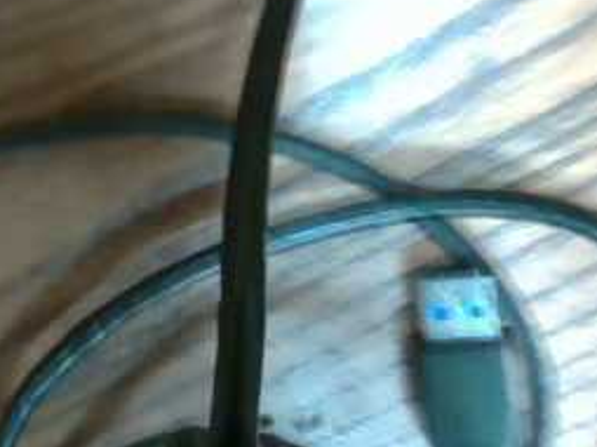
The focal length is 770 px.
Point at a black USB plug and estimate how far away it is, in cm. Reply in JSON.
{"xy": [464, 382], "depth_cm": 13.5}
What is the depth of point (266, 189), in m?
0.126
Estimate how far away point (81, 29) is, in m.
0.123
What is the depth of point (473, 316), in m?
0.134
